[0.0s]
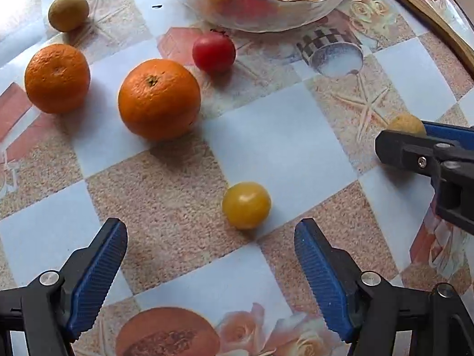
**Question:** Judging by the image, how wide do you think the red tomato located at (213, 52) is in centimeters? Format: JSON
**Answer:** {"result_cm": 2.3}

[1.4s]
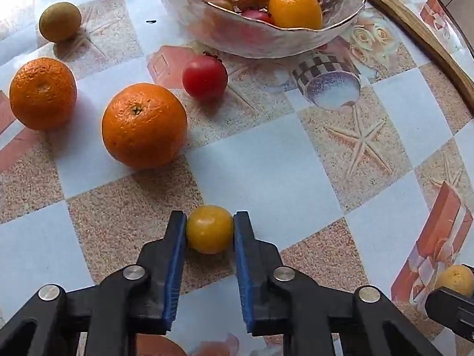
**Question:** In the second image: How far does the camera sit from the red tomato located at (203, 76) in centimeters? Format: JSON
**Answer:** {"result_cm": 13.3}

